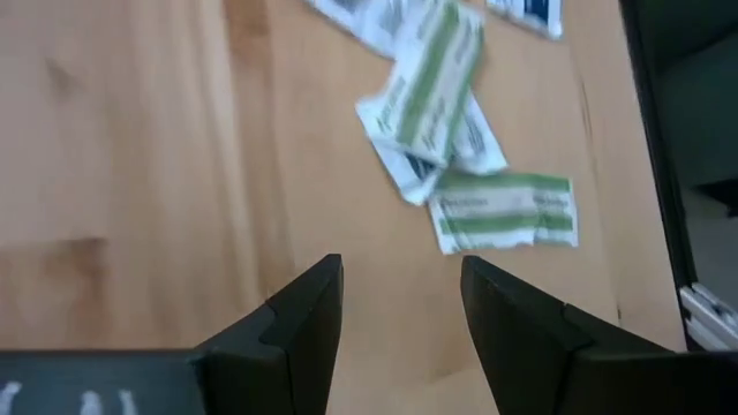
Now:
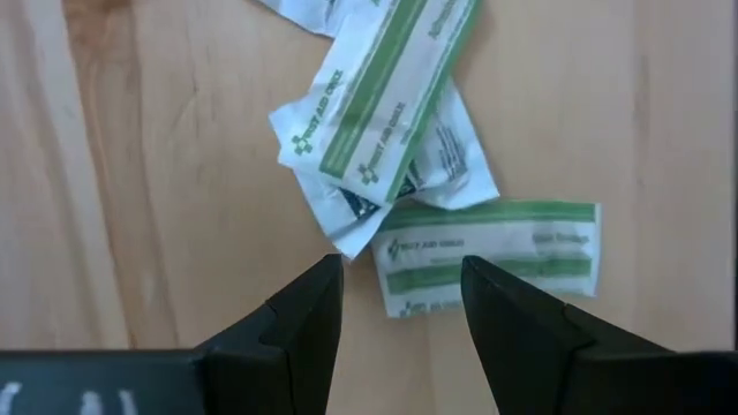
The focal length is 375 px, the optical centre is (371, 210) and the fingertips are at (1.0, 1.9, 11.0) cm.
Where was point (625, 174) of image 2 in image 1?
[583, 159]
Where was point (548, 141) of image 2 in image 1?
[533, 133]
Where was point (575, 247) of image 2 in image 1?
[560, 209]
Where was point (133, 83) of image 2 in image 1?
[268, 82]
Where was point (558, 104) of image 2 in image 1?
[535, 110]
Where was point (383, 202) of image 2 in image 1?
[441, 159]
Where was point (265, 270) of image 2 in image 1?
[357, 213]
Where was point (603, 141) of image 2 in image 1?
[566, 135]
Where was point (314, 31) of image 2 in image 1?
[383, 55]
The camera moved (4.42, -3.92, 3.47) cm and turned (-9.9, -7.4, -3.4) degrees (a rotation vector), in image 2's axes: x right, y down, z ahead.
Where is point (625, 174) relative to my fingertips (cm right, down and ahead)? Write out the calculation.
Match in image 1: (583, 159)
Lens distortion: small
Corrected for the turn = (583, 159) rotated by (9.9, 7.4, 3.4) degrees = (668, 99)
Shift in y = 99 - 174 = -75 px
Pixels from centre = 99 - 210 = -111 px
Depth = (focal length * move down - pixels from centre * move ahead) / shift = (375 * (-3.92) - (-111) * 3.47) / (-75) = (-1470 - (-385.17)) / (-75) = -1084.83 / (-75) = 14.5 cm
Right of the camera = (x - centre x) * depth / focal length = (625 - 371) * 14.5 / 375 = 9.8 cm
Down from the camera = (y - centre y) * depth / focal length = (174 - 210) * 14.5 / 375 = -1.4 cm
From the fingertips = (right, down, depth) - fingertips = (9.8, -1.4, 14.5) - (1.0, 1.9, 11.0) = (8.8, -3.3, 3.5) cm
Between the fingers? no
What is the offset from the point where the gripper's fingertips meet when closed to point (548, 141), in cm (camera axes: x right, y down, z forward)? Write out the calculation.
Match in image 1: (533, 133)
Lens distortion: small
Corrected for the turn = (533, 133) rotated by (9.9, 7.4, 3.4) degrees = (612, 67)
Shift in y = 67 - 141 = -74 px
Pixels from centre = 67 - 210 = -143 px
Depth = (focal length * move down - pixels from centre * move ahead) / shift = (375 * (-3.92) - (-143) * 3.47) / (-74) = (-1470 - (-496.21)) / (-74) = -973.79 / (-74) = 13.2 cm
Right of the camera = (x - centre x) * depth / focal length = (548 - 371) * 13.2 / 375 = 6.2 cm
Down from the camera = (y - centre y) * depth / focal length = (141 - 210) * 13.2 / 375 = -2.4 cm
From the fingertips = (right, down, depth) - fingertips = (6.2, -2.4, 13.2) - (1.0, 1.9, 11.0) = (5.2, -4.3, 2.2) cm
Between the fingers? no
